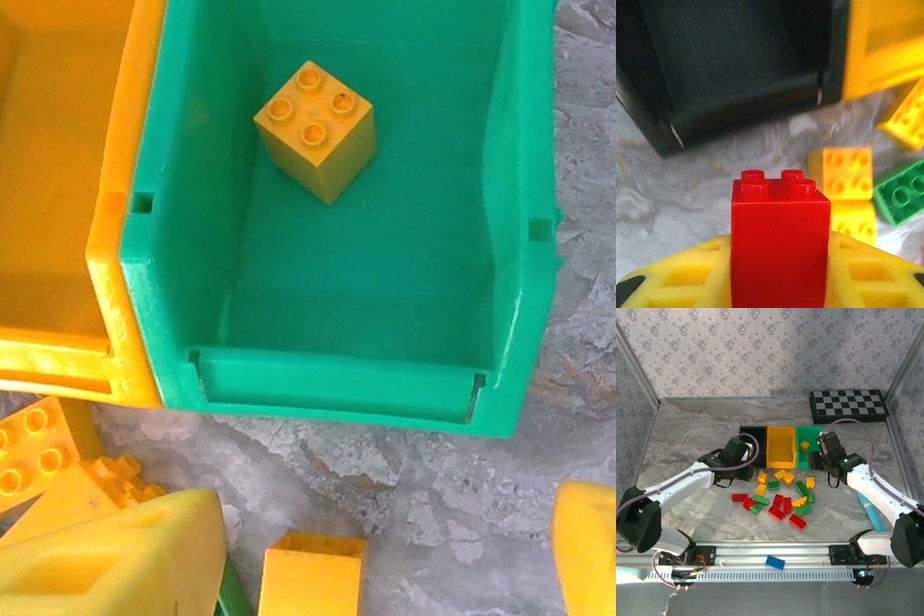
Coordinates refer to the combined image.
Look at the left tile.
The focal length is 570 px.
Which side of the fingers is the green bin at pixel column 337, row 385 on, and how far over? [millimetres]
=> left by 16 millimetres
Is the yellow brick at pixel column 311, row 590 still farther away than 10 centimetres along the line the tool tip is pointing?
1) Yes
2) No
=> 2
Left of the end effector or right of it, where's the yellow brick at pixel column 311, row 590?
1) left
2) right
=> 1
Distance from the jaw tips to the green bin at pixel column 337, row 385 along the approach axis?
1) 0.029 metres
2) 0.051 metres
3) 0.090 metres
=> 3
